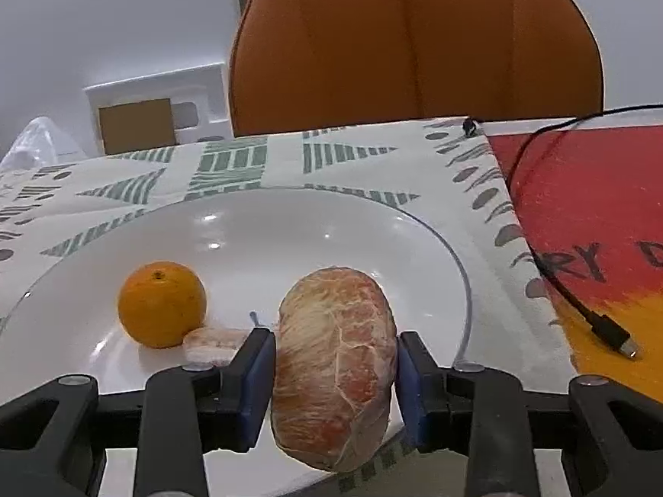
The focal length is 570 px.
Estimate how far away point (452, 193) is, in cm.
35.9
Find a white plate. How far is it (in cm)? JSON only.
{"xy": [247, 244], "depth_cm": 30.8}
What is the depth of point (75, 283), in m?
0.272
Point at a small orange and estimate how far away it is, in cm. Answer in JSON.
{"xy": [162, 299], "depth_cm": 25.0}
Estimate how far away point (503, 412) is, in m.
0.079
